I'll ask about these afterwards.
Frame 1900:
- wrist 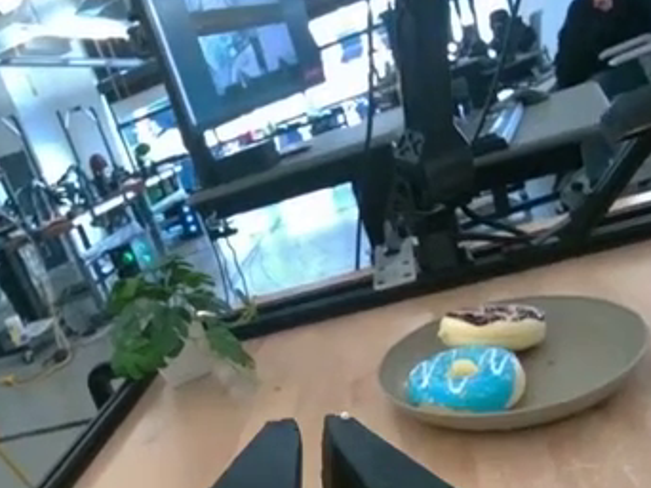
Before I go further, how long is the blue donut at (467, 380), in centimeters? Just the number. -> 8.7
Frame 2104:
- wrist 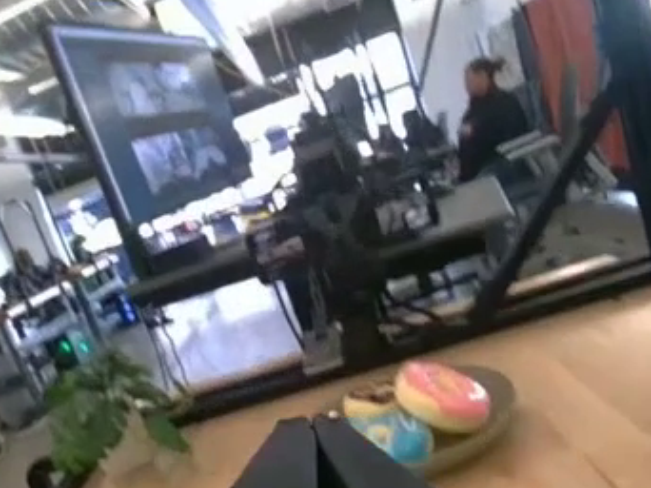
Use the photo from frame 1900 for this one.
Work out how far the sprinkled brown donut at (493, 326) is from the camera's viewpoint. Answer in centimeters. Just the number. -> 48.8
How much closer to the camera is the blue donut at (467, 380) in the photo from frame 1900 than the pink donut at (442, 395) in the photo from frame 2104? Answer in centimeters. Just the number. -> 7.2
